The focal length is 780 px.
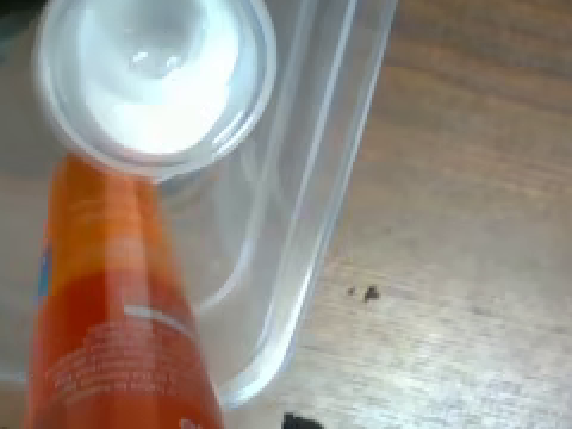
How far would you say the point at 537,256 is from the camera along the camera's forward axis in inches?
10.96

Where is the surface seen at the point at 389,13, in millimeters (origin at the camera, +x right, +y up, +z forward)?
(29, 58, 233)

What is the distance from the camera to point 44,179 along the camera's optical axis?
0.803ft

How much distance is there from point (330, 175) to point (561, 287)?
0.290 feet

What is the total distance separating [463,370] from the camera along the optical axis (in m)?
0.290

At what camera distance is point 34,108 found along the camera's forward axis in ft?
0.774

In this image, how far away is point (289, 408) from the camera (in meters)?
0.286

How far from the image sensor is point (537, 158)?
0.266m

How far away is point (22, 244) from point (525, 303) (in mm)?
171

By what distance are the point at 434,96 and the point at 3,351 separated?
0.168m

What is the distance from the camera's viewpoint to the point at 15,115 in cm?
23.5

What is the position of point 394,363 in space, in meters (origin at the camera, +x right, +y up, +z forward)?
(0.036, -0.052, 0.286)

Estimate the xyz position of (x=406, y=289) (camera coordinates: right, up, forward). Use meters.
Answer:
(0.038, -0.025, 0.276)

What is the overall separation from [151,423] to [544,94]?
204 millimetres

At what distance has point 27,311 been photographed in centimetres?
25.9

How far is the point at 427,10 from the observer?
0.801ft

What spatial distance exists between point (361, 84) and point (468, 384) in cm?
11.6
